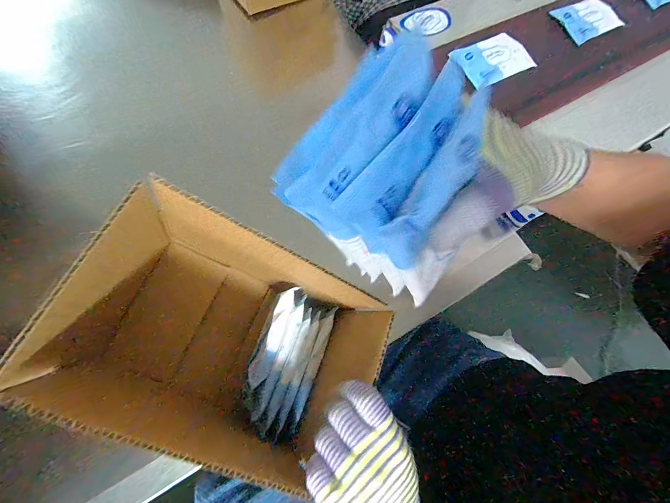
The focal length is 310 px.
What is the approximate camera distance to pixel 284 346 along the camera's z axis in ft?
1.09

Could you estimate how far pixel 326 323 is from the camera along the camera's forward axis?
14.06 inches

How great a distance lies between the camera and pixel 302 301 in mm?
350

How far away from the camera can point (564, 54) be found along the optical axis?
26.43 inches

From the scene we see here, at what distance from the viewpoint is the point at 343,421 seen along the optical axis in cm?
23.6

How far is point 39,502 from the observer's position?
1.555 ft

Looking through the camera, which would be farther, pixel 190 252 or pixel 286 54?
pixel 286 54

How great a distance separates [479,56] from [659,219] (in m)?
0.40

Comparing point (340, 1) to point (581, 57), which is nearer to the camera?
point (581, 57)

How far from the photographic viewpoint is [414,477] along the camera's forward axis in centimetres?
23.4

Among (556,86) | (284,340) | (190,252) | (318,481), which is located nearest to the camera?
(318,481)

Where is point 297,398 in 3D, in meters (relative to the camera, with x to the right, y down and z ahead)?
(-0.040, 0.155, 0.329)

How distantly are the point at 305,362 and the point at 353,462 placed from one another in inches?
5.20

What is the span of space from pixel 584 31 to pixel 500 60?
26.2cm

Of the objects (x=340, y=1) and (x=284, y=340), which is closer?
(x=284, y=340)

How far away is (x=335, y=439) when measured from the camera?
0.23 metres

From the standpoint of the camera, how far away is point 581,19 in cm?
65.7

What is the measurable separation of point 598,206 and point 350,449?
35.2 cm

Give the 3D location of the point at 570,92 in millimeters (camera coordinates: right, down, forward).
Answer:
(532, -359, 705)

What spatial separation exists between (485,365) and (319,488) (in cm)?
30.4

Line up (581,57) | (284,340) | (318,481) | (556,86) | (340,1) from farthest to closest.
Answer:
(340,1) → (556,86) → (581,57) → (284,340) → (318,481)

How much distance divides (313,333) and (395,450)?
0.15 meters

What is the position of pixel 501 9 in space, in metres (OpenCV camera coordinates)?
(0.619, -0.899, 1.160)
